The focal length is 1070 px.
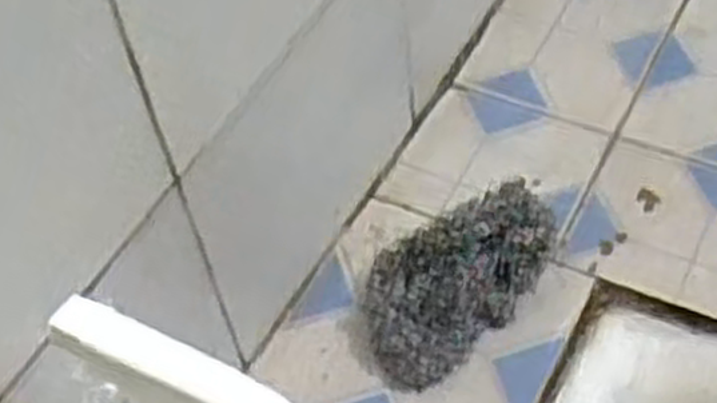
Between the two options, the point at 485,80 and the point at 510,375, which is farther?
the point at 485,80

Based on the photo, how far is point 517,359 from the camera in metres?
0.571

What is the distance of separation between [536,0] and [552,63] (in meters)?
0.060

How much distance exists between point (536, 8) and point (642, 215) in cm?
18.5

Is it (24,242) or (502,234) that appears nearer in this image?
(24,242)

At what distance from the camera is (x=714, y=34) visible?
0.703 m

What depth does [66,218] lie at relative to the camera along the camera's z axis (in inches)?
16.74

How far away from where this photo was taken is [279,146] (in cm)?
63.9

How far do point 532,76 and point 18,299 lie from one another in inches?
15.35

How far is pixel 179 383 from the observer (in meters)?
0.335

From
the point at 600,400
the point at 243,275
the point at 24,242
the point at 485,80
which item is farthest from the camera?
the point at 485,80

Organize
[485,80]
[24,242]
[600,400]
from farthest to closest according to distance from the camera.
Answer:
[485,80] > [600,400] > [24,242]

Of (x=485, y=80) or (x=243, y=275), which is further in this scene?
(x=485, y=80)

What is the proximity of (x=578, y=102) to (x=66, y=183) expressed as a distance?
1.198 feet

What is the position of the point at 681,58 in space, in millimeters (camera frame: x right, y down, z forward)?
(212, -94, 694)

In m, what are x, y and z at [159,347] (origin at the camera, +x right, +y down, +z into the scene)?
(-0.063, 0.047, 0.346)

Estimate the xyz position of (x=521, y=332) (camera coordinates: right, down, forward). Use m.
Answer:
(0.090, 0.072, 0.579)

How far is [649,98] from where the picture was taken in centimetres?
67.6

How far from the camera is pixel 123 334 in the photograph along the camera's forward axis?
34.8cm

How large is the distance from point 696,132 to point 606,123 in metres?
0.056

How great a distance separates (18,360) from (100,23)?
13.1cm

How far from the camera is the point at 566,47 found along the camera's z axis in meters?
0.708

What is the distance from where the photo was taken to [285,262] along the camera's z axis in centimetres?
64.8
